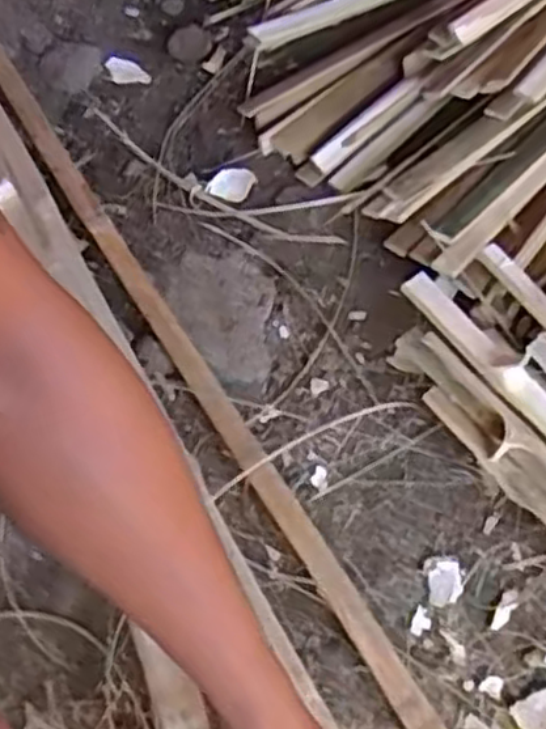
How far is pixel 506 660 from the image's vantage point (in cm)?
66.7

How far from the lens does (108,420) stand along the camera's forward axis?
37.4 cm

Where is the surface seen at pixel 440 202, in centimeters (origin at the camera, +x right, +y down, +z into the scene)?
(15.7, -15.2, 82.6)

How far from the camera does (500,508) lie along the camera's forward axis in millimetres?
723

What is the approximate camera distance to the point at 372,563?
0.699m

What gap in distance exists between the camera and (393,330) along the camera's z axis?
79.5 cm

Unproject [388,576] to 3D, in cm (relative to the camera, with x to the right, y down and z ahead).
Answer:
(8.6, 15.9, 69.1)

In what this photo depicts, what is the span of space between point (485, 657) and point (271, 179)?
0.471 metres

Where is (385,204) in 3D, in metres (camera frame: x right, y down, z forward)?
(0.101, -0.144, 0.792)

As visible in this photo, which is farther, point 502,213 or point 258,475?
point 502,213

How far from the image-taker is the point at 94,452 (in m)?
0.374

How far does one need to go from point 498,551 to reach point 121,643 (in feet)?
0.954

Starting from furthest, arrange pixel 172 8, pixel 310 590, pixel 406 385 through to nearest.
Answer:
pixel 172 8 → pixel 406 385 → pixel 310 590

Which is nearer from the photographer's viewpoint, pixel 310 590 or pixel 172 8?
pixel 310 590

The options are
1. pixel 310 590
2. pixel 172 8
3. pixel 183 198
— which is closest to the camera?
pixel 310 590

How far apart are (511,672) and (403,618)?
82 mm

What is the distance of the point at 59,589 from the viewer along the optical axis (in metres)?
0.673

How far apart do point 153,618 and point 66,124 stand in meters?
0.619

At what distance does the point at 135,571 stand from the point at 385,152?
605mm

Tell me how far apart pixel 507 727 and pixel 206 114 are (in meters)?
0.627

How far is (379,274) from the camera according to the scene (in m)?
0.833

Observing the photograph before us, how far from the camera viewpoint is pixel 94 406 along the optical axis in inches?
14.57
